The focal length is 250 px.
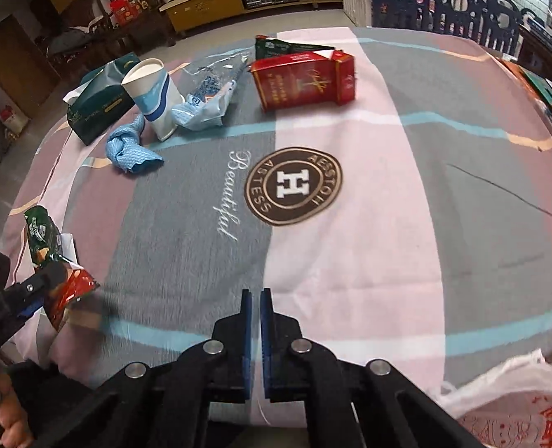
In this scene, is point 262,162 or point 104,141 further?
point 104,141

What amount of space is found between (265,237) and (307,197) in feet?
0.15

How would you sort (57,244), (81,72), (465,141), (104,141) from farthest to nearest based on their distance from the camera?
1. (81,72)
2. (104,141)
3. (465,141)
4. (57,244)

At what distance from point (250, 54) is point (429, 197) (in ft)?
1.07

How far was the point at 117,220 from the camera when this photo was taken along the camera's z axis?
0.23 m

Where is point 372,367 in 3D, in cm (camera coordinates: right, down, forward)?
(3.2, 4.5, 6.7)

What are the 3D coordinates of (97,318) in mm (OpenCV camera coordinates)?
(-164, 86, 179)

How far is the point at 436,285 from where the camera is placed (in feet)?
0.49

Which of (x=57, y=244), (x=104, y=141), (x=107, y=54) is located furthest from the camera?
(x=107, y=54)

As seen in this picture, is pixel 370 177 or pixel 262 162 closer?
pixel 370 177

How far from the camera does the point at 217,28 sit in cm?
164.2

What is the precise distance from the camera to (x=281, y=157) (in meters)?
0.22

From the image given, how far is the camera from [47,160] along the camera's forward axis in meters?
0.35

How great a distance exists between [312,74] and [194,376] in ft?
0.83

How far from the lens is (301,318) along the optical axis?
158 millimetres

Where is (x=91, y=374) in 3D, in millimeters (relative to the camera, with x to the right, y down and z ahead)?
(-165, 137, 153)

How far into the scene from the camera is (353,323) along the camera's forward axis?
150 millimetres

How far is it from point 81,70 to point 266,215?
3029 mm

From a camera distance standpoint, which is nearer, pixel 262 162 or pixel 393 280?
pixel 393 280

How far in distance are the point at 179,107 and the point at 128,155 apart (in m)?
0.08

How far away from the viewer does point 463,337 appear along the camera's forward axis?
0.13m

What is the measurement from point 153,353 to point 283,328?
0.427ft

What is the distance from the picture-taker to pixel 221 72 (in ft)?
1.03
